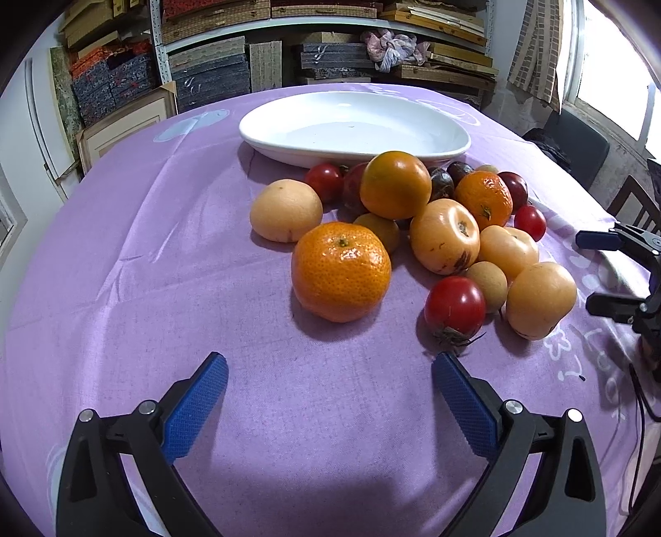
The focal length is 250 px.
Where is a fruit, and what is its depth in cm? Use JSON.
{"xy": [341, 263], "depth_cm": 10.0}
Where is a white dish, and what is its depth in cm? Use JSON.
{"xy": [341, 127], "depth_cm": 27.1}
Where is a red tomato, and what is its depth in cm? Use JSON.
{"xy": [529, 219], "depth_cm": 15.2}
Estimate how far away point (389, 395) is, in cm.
10.3
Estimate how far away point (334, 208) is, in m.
0.179
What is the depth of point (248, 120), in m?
0.237
